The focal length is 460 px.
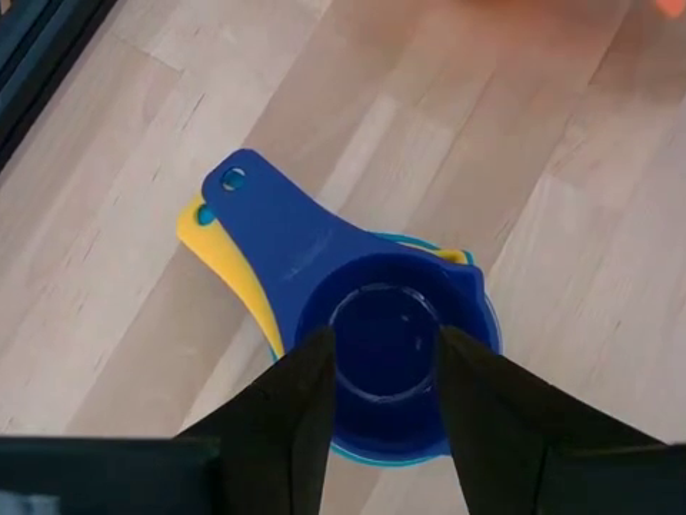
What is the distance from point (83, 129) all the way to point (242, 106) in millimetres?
82

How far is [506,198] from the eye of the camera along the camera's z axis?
23.6 centimetres

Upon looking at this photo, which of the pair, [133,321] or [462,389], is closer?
[462,389]

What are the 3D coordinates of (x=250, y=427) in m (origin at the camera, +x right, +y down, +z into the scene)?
(-0.012, 0.022, 0.060)

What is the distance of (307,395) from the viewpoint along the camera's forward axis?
2.76 inches

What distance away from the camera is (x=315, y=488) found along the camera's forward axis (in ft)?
0.25

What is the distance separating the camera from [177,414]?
220mm

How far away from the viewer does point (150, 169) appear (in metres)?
0.23

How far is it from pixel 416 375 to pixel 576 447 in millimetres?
131

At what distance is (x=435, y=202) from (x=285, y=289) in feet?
0.33

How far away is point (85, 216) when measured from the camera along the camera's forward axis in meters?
0.23

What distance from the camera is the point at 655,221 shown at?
0.776ft

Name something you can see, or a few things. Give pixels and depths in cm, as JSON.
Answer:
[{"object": "yellow cup", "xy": [222, 258], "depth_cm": 18.2}, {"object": "dark blue cup", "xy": [350, 309], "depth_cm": 18.6}]

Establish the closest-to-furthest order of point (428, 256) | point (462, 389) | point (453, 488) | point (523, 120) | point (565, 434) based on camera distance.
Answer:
1. point (565, 434)
2. point (462, 389)
3. point (428, 256)
4. point (453, 488)
5. point (523, 120)

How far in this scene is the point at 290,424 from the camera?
62mm

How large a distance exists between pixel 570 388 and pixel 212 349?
176 mm

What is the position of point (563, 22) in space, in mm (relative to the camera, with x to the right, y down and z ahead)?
(119, -126, 249)

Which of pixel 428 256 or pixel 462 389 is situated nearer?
pixel 462 389
